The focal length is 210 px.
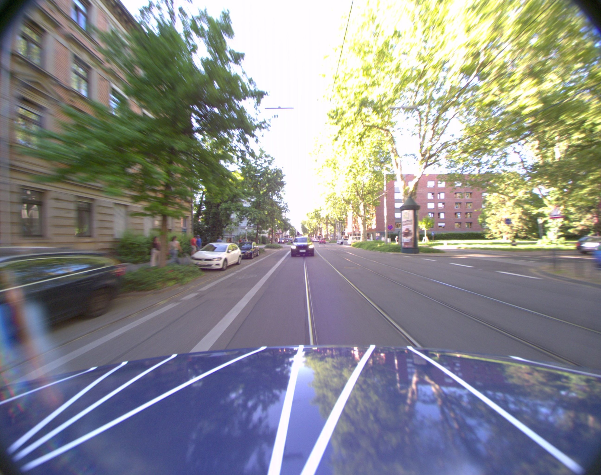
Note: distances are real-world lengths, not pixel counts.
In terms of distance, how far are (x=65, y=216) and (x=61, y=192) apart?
42.0 inches

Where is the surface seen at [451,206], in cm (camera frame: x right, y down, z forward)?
(4524, -1005, 6370)

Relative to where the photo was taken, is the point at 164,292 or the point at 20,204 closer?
the point at 164,292

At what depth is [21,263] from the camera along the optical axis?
3.61 meters

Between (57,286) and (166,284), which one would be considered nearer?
(57,286)

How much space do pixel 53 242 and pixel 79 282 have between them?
807 cm

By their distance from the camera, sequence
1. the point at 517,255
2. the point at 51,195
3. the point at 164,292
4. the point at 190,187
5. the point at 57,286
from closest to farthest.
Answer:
the point at 57,286, the point at 164,292, the point at 190,187, the point at 51,195, the point at 517,255

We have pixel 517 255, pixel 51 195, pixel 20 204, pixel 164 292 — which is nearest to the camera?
pixel 164 292

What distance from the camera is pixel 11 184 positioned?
7863mm

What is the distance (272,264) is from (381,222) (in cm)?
5637

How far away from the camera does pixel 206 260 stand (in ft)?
34.6

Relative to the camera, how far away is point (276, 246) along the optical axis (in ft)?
113

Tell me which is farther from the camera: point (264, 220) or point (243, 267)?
point (264, 220)

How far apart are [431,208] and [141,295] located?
73.0m

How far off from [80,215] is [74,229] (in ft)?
2.97

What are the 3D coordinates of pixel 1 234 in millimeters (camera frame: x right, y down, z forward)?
(-10738, -180, 7542)

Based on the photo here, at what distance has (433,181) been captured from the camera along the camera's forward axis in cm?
6355

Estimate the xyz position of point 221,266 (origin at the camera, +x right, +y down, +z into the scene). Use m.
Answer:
(-4.10, 1.38, 10.83)

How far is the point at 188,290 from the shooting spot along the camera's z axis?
24.6 feet

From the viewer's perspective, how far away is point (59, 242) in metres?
9.40

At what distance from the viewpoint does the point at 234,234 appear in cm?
5094

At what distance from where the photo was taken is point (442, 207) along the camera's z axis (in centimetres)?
6366

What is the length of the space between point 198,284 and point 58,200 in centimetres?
756
